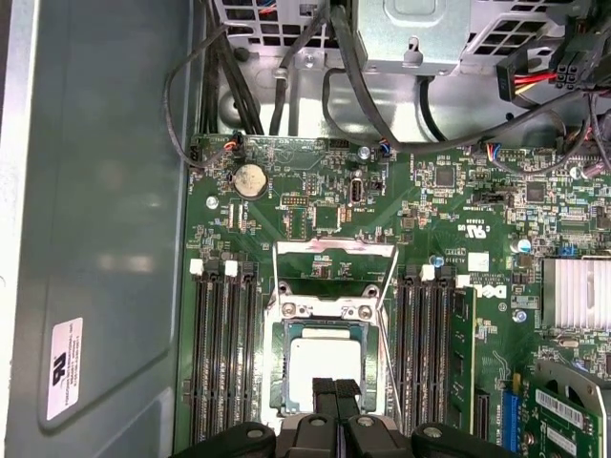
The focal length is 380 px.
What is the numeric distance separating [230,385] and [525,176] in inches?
8.94

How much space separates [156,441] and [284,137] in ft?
0.654

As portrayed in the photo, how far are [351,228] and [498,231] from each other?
9.3 centimetres

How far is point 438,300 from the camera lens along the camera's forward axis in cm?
23.1

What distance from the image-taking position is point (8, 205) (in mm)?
89

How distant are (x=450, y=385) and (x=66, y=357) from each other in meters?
0.202

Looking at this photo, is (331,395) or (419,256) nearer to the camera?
(331,395)

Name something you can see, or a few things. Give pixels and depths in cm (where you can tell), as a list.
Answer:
- thin wire locking lever (384, 315)
- cpu cover (334, 244): 23.7 cm

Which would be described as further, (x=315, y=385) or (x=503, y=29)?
(x=503, y=29)

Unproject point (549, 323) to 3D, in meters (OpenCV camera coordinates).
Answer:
(0.150, 0.055, 0.229)

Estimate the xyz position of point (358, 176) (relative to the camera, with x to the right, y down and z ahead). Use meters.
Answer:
(0.032, -0.035, 0.229)

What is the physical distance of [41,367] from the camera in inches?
4.49

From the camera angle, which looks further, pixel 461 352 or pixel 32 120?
pixel 461 352

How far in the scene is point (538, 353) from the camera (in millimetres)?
233

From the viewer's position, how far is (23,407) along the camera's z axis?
0.353ft

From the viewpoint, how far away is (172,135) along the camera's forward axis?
203 millimetres

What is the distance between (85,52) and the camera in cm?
12.9

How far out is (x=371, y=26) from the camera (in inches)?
6.29
